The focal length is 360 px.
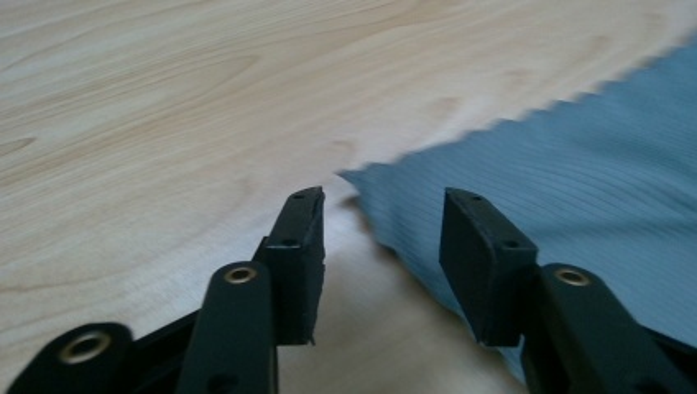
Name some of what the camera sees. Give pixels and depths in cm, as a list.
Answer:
- cloth [577, 197]: 13.3 cm

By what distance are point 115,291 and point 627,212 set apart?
0.183 m

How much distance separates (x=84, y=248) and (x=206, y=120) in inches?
2.58

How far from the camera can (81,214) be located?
13.2 cm

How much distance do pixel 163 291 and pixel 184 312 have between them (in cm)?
1.1

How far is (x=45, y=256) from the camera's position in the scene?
12.5 cm

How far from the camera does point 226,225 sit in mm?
129

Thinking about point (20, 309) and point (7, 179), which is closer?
point (20, 309)

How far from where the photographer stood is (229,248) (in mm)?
125

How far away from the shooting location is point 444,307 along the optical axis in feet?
0.381

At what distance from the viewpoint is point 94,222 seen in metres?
0.130

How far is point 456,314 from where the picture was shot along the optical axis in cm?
11.5

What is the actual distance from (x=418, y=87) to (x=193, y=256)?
0.114m

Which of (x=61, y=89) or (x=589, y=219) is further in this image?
(x=61, y=89)

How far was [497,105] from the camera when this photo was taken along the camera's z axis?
0.152 meters

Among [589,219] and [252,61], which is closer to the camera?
[589,219]

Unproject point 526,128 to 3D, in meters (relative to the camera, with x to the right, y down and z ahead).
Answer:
(0.073, -0.028, 0.146)

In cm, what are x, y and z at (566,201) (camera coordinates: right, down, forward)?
(8.1, 0.1, 13.2)
